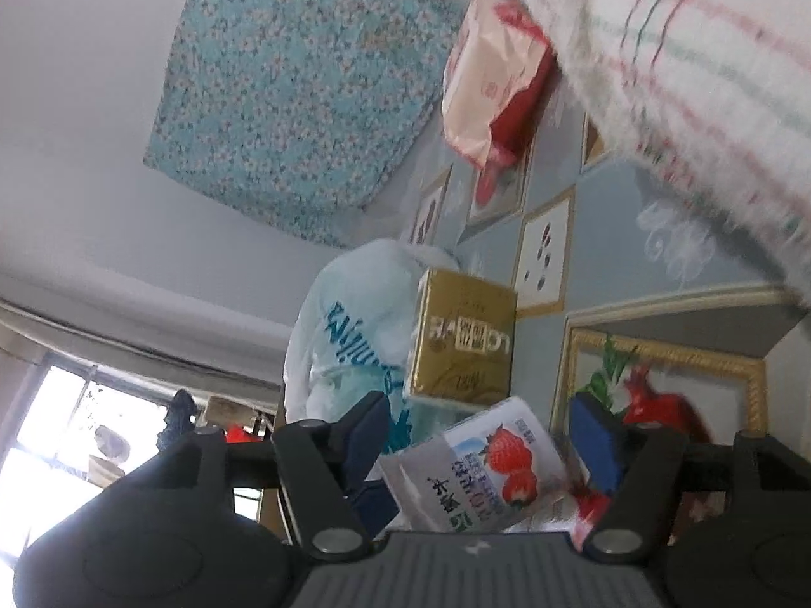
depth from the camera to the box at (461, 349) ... 25.3 centimeters
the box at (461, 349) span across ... 5.5 centimeters
